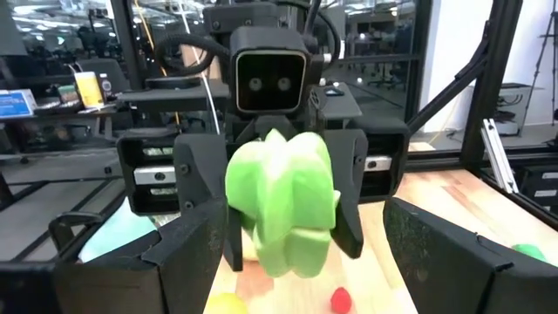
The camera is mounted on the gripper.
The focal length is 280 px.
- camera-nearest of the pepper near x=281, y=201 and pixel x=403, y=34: the pepper near x=281, y=201
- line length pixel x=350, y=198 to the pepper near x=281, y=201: 4.5 cm
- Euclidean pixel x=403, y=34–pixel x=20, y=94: 347.0 cm
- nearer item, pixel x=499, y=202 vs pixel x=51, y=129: pixel x=499, y=202
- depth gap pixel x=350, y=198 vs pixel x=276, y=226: 2.6 cm
